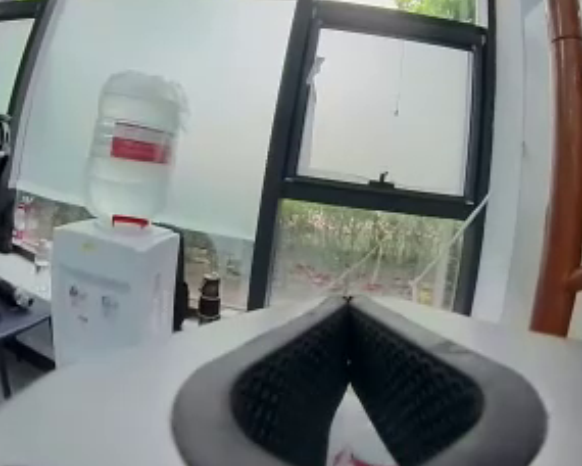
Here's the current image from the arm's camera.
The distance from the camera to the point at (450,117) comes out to 1.183 meters.
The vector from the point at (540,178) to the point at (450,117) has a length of 0.536 meters.
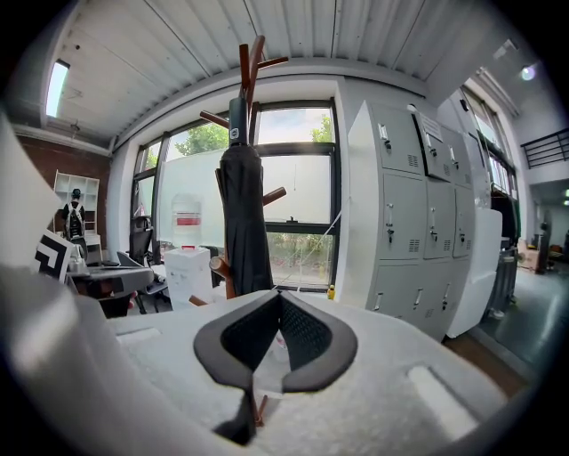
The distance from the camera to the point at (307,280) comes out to 1.370 meters.
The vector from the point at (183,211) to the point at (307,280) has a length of 1.330 meters.
